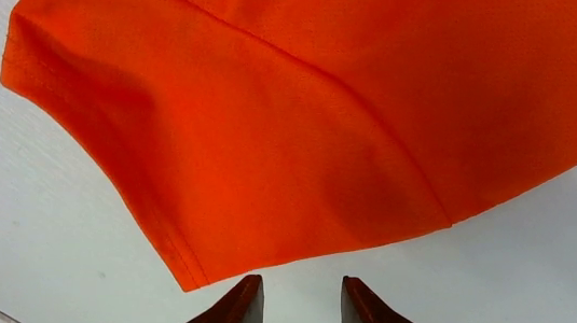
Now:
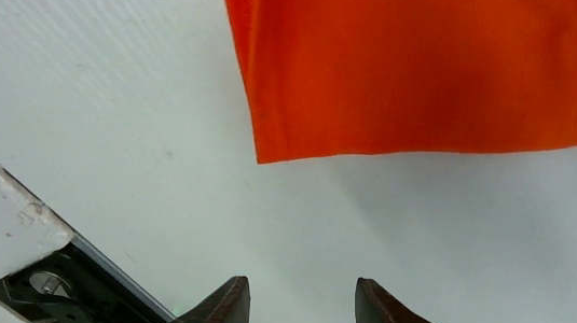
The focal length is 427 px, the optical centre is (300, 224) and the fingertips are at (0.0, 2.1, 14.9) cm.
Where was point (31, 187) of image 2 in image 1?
[12, 316]
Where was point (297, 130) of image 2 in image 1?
[208, 260]
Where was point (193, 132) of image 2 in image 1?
[116, 257]
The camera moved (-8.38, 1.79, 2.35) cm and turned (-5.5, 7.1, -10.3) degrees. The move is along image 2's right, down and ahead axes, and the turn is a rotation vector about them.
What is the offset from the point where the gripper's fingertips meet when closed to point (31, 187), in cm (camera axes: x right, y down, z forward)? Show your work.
In image 1: (12, 316)
Lens distortion: small
Without the rotation = (12, 316) rotated by (5.5, -7.1, 10.3) degrees = (-78, 219)
Shift in x = -78 - 31 = -109 px
Pixels from centre = -78 - 300 = -378 px
Depth = (focal length * move right - pixels from centre * move ahead) / shift = (427 * (-8.38) - (-378) * 2.35) / (-109) = (-3578.26 - (-888.3)) / (-109) = -2689.96 / (-109) = 24.7 cm
Right of the camera ≈ -15.8 cm
Down from the camera ≈ -2.1 cm
From the fingertips = (right, down, depth) - fingertips = (-15.8, -2.1, 24.7) - (0.0, 2.1, 14.9) = (-15.8, -4.2, 9.8) cm
Would the fingertips close on that exact spot? no
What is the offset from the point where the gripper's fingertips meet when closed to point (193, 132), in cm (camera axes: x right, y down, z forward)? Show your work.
In image 1: (116, 257)
Lens distortion: small
Without the rotation = (116, 257) rotated by (5.5, -7.1, 10.3) degrees = (50, 176)
Shift in x = 50 - 193 = -143 px
Pixels from centre = 50 - 300 = -250 px
Depth = (focal length * move right - pixels from centre * move ahead) / shift = (427 * (-8.38) - (-250) * 2.35) / (-143) = (-3578.26 - (-587.5)) / (-143) = -2990.76 / (-143) = 20.9 cm
Right of the camera = (x - centre x) * depth / focal length = (193 - 300) * 20.9 / 427 = -5.2 cm
Down from the camera = (y - centre y) * depth / focal length = (132 - 224) * 20.9 / 427 = -4.5 cm
From the fingertips = (right, down, depth) - fingertips = (-5.2, -4.5, 20.9) - (0.0, 2.1, 14.9) = (-5.2, -6.6, 6.0) cm
Would the fingertips close on that exact spot? no
